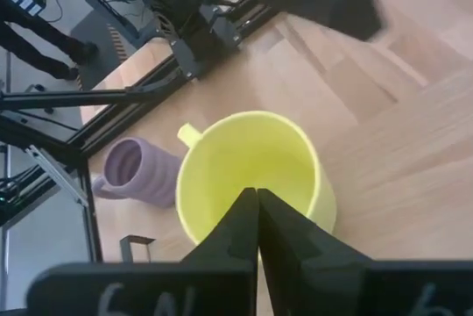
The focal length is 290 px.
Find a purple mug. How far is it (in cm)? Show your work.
Pixel: (140, 170)
Edge pixels: (132, 198), (142, 138)
Apparent size = sqrt((142 - 132)^2 + (198 - 138)^2) = 61 px
Real size ≈ 8.8 cm
Distance from the camera = focal length * real size / apparent size = 290 * 8.8 / 61 = 41.8 cm
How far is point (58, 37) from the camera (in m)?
2.35
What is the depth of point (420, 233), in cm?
19.2
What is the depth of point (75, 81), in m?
2.46
